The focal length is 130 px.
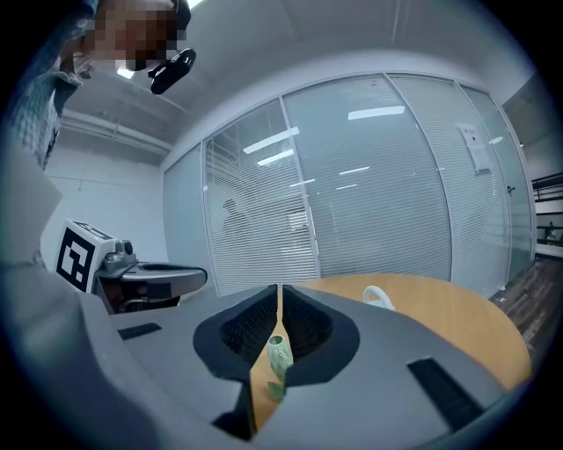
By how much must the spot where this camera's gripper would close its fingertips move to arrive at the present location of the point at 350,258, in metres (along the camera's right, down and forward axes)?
(0.476, 0.193, 0.727)

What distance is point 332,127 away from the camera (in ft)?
2.83

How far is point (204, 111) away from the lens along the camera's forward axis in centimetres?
138.5

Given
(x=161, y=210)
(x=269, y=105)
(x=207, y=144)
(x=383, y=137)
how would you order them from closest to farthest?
(x=383, y=137) → (x=269, y=105) → (x=207, y=144) → (x=161, y=210)

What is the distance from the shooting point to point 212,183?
1.28 m

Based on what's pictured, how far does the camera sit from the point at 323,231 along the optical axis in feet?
2.96

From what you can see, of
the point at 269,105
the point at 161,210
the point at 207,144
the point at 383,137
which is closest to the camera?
the point at 383,137

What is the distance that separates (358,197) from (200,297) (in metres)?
1.97

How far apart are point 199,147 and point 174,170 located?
60.9 cm

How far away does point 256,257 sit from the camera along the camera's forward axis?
42.98 inches

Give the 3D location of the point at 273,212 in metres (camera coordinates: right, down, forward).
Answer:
(-0.068, -0.083, 1.035)

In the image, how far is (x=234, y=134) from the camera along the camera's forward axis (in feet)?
3.92

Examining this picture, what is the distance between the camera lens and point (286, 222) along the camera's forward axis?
3.276ft

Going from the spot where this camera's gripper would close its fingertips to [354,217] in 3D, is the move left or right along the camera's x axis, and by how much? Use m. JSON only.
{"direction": "right", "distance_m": 0.490}

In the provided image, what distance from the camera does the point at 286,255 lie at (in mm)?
999

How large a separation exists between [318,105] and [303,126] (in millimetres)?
243

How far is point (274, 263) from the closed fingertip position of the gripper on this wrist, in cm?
96.9

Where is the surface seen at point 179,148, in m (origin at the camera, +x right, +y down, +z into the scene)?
(-1.526, -1.108, 1.550)

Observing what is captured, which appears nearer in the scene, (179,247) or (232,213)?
(232,213)

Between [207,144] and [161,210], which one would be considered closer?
[207,144]

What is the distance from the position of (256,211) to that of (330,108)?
1067mm

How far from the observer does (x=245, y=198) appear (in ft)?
3.70

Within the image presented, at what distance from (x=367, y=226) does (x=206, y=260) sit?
1535mm

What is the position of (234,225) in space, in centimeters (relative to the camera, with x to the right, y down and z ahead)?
(-43.1, 2.4, 117.2)

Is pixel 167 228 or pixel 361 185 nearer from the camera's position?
pixel 361 185

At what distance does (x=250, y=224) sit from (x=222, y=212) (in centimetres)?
35.5

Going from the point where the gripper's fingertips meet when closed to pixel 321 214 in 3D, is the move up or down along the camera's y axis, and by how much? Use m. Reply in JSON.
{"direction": "up", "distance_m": 0.109}
